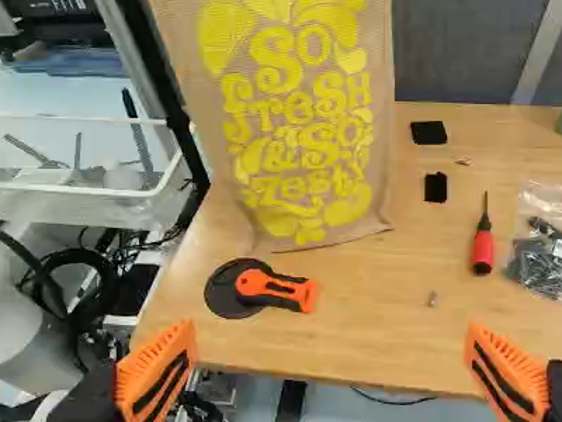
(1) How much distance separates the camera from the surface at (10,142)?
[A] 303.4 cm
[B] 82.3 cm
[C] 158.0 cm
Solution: B
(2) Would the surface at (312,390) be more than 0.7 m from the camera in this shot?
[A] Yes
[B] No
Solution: A
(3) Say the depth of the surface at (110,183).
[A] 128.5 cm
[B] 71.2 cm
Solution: B
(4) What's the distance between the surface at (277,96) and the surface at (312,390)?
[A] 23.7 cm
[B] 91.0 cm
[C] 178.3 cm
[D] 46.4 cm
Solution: B
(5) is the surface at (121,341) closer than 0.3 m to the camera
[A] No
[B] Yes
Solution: A
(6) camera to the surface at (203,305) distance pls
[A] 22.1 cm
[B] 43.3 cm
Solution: B
